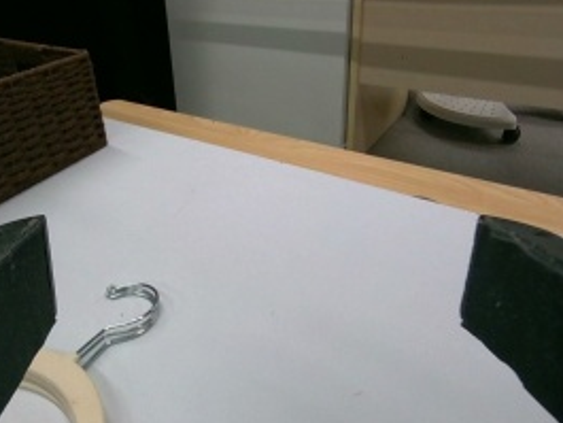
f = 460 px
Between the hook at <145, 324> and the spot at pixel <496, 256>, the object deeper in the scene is the hook at <145, 324>.
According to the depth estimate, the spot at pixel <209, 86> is 176.3cm from the camera.
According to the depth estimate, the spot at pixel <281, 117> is 172.4cm from the camera.
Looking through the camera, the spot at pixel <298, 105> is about 166.4cm away.
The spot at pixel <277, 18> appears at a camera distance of 151.5cm.
